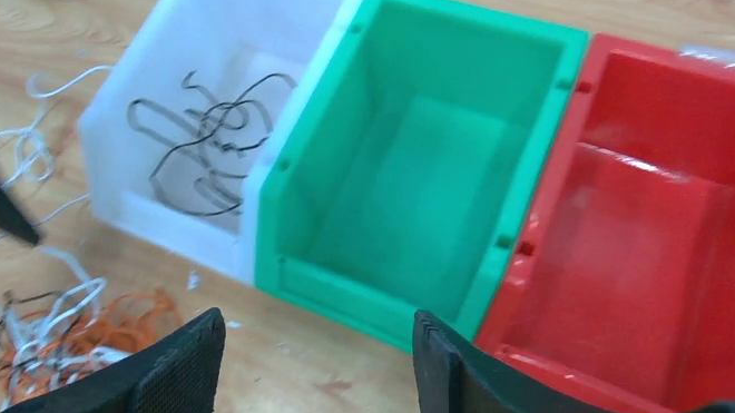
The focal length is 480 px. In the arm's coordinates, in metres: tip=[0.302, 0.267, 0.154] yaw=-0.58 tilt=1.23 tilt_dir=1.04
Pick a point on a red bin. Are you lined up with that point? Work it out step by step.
Red bin: at (653, 312)
Spot straight below the gripper: (362, 377)
Error right in the picture ≈ 0.165 m
Error up in the picture ≈ 0.033 m
Picture right, in the arm's axes = (cos(yaw), sin(yaw)) = (cos(-0.58), sin(-0.58)) = (0.836, -0.548)
Picture up, in the arm's axes = (-sin(yaw), cos(yaw)) = (0.548, 0.836)
Move = error right × picture right + error up × picture up = 0.165 × (0.836, -0.548) + 0.033 × (0.548, 0.836) = (0.156, -0.063) m
Target = tip + move = (0.302, 0.267) + (0.156, -0.063) = (0.458, 0.204) m
Distance to move = √(0.156² + (-0.063)²) = 0.168 m
Lined up (within 0.02 m)? 0.168 ≥ 0.02, so no
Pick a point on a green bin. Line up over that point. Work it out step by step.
Green bin: at (397, 193)
Spot straight below the gripper: (362, 377)
Error right in the picture ≈ 0.025 m
Error up in the picture ≈ 0.115 m
Picture right, in the arm's axes = (cos(yaw), sin(yaw)) = (cos(-0.58), sin(-0.58)) = (0.836, -0.548)
Picture up, in the arm's axes = (-sin(yaw), cos(yaw)) = (0.548, 0.836)
Move = error right × picture right + error up × picture up = 0.025 × (0.836, -0.548) + 0.115 × (0.548, 0.836) = (0.084, 0.082) m
Target = tip + move = (0.302, 0.267) + (0.084, 0.082) = (0.386, 0.349) m
Distance to move = √(0.084² + 0.082²) = 0.117 m
Lined up before moving (within 0.02 m)? 0.117 ≥ 0.02, so no
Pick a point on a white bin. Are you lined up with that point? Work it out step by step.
White bin: at (174, 176)
Spot straight below the gripper: (362, 377)
Error right in the picture ≈ -0.130 m
Error up in the picture ≈ 0.137 m
Picture right, in the arm's axes = (cos(yaw), sin(yaw)) = (cos(-0.58), sin(-0.58)) = (0.836, -0.548)
Picture up, in the arm's axes = (-sin(yaw), cos(yaw)) = (0.548, 0.836)
Move = error right × picture right + error up × picture up = -0.130 × (0.836, -0.548) + 0.137 × (0.548, 0.836) = (-0.034, 0.186) m
Target = tip + move = (0.302, 0.267) + (-0.034, 0.186) = (0.268, 0.453) m
Distance to move = √((-0.034)² + 0.186²) = 0.189 m
Lined up (within 0.02 m)? 0.189 ≥ 0.02, so no
